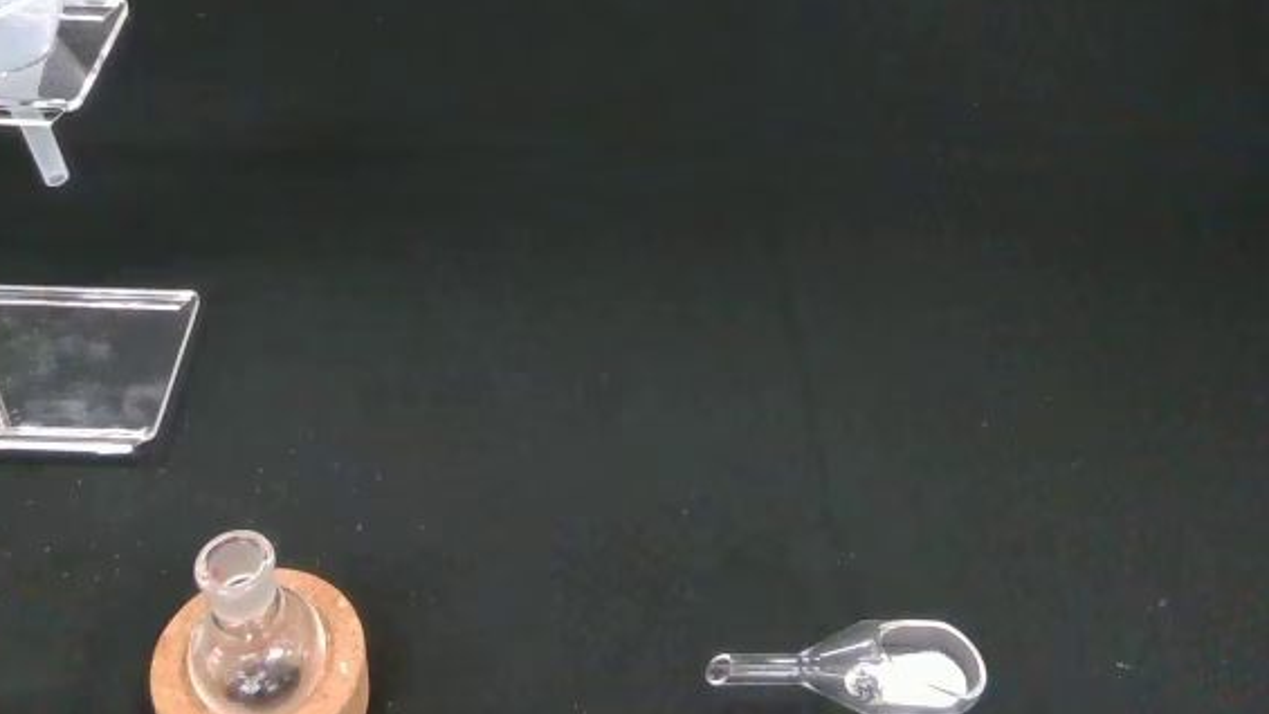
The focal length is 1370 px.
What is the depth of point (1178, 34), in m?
0.913
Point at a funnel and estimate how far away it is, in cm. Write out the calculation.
Position in the image: (881, 665)
Edge pixels: (706, 669), (984, 669)
Apparent size = 984 - 706 = 278 px
Actual size ≈ 10.7 cm
Depth = focal length * actual size / apparent size = 1370 * 10.7 / 278 = 52.7 cm
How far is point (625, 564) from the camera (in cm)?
58.5
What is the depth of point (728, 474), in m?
0.623
